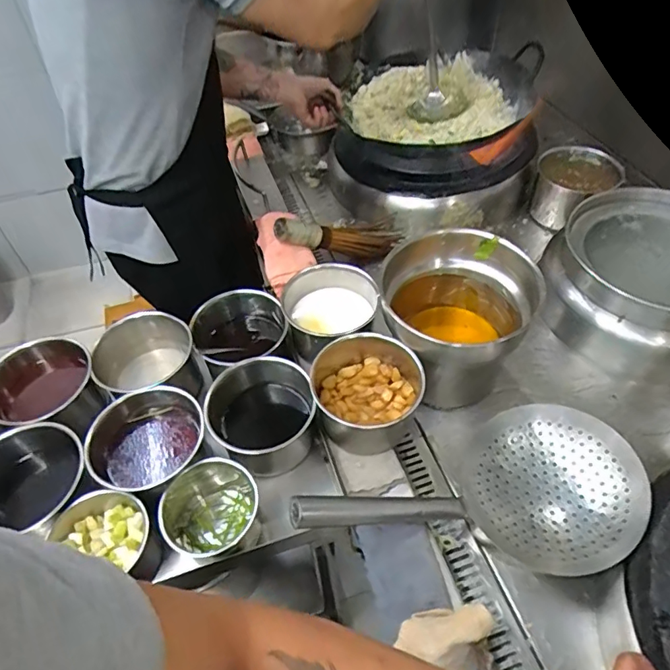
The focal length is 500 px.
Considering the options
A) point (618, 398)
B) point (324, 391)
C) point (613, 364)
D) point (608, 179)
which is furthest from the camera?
point (608, 179)

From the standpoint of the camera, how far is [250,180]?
41.95 inches

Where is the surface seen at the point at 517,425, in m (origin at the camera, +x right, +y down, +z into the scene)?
(0.274, 0.136, 0.747)

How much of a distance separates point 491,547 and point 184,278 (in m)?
0.926

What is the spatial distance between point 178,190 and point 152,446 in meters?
0.450

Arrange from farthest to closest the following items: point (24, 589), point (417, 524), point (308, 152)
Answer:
1. point (308, 152)
2. point (417, 524)
3. point (24, 589)

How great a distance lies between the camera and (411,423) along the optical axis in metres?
0.823

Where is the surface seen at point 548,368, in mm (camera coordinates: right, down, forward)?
(372, 59, 866)

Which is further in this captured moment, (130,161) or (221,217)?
(221,217)

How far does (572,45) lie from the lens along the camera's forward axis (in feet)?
3.818

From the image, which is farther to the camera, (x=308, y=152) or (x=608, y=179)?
(x=308, y=152)

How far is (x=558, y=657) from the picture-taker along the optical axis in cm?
61.3

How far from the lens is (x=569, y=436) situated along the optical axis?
2.380ft

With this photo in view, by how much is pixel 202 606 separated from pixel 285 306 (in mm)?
552

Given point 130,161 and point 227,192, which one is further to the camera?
point 227,192

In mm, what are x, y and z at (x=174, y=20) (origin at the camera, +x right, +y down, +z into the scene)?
(-210, -411, 651)

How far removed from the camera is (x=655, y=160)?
132.0cm

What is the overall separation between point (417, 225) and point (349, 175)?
0.192 meters

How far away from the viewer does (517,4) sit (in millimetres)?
1273

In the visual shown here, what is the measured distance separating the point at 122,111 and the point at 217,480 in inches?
21.70

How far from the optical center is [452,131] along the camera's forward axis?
1038 mm

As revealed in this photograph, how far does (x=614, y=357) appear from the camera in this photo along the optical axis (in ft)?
3.006

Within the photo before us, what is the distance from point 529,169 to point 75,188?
0.916 metres
